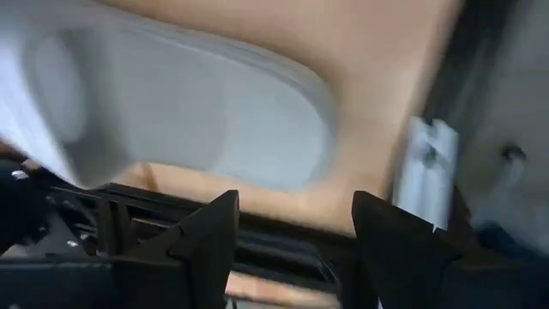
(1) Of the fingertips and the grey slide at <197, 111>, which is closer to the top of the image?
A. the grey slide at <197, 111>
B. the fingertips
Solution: A
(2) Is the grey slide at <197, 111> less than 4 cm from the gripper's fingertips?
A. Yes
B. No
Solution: B
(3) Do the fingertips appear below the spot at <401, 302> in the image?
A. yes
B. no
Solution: B
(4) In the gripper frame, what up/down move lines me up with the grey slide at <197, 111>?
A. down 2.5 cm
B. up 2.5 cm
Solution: B
